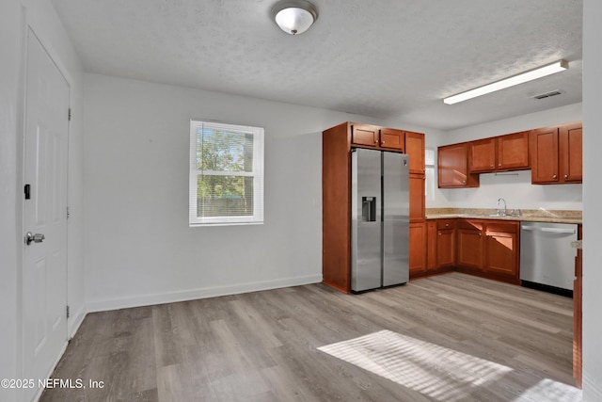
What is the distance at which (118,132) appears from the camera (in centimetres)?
338

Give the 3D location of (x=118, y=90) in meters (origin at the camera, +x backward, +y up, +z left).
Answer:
(-3.38, 1.20, 1.99)

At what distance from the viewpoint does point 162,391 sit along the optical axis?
190 centimetres

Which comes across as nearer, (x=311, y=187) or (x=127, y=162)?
(x=127, y=162)

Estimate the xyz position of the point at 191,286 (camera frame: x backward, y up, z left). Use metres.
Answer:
(-3.69, -1.02, 1.30)

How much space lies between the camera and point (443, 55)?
2.89 metres

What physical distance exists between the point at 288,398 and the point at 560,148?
4596 millimetres

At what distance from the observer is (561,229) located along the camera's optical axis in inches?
153

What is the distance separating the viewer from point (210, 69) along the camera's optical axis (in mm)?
3205

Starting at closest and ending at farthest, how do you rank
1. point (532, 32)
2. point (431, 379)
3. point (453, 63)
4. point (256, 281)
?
point (431, 379) → point (532, 32) → point (453, 63) → point (256, 281)

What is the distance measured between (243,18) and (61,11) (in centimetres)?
132

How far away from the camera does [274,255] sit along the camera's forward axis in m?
4.18

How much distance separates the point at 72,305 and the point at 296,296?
2253 millimetres

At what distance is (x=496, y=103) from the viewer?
4270mm

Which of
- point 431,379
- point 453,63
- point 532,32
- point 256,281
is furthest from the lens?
point 256,281

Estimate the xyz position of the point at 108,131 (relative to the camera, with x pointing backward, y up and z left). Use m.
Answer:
(-3.33, 0.75, 2.07)

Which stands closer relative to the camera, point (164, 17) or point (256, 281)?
point (164, 17)

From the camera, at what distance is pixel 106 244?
3.31 meters

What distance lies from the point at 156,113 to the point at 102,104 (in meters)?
0.53

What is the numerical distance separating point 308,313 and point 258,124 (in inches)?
95.5

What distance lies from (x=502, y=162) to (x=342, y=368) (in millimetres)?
4272

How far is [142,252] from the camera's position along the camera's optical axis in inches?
136

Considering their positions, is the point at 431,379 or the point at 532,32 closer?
the point at 431,379
